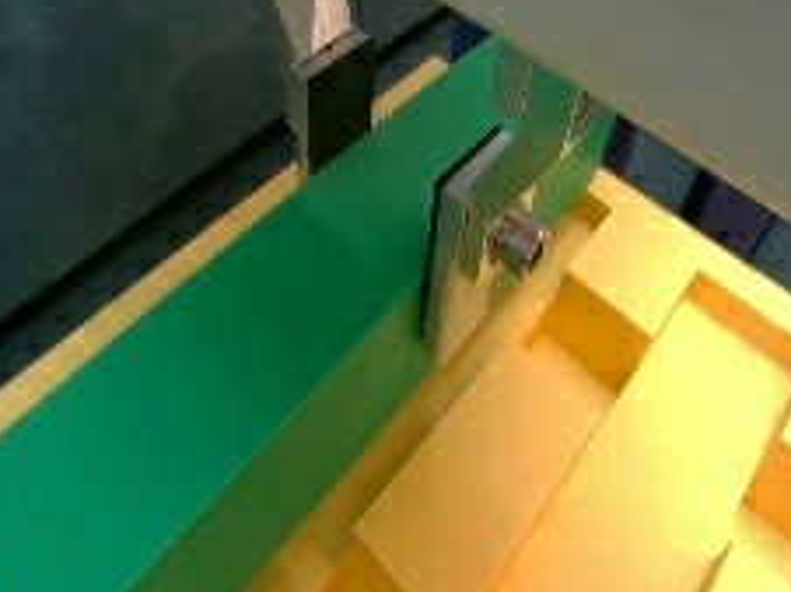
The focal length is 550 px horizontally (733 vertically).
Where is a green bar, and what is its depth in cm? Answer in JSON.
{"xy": [110, 527], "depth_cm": 9.2}
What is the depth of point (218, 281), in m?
0.118
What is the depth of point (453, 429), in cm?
15.7
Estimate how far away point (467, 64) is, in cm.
16.2
